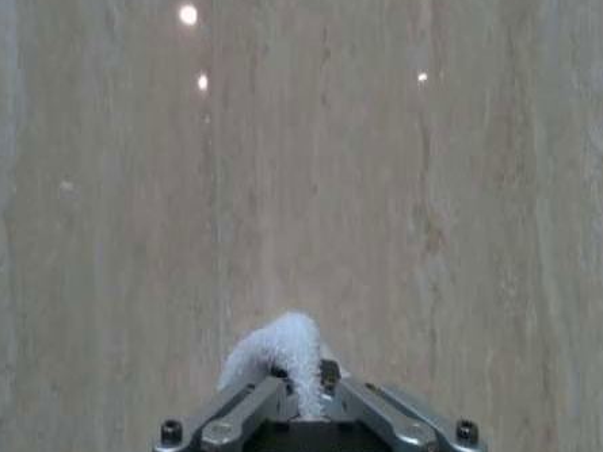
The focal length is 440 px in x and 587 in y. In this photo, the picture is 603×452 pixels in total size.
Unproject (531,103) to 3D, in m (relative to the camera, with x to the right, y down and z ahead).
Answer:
(0.125, -0.050, 0.243)

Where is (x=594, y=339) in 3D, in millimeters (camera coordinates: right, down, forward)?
(157, 46, 242)

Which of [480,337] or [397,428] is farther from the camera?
[480,337]

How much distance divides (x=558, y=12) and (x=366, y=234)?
0.473 ft

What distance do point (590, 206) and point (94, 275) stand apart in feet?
0.85

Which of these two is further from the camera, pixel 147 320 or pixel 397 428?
pixel 147 320

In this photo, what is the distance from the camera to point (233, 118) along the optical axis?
0.712 feet

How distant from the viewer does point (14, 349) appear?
196 mm

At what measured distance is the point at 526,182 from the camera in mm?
241

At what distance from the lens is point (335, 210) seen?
224mm

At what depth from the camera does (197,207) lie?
21.2cm

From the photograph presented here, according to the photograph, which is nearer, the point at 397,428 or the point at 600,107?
the point at 397,428

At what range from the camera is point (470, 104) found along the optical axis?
238 mm

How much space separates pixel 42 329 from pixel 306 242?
5.06 inches

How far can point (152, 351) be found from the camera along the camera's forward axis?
0.675 feet

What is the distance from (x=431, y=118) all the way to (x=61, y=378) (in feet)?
0.68

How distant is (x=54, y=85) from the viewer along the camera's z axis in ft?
0.67

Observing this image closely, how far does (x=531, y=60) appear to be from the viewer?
9.64 inches

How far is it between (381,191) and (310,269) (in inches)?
1.87

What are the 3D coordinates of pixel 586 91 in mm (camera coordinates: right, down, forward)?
(157, -56, 249)

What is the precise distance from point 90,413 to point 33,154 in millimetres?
95
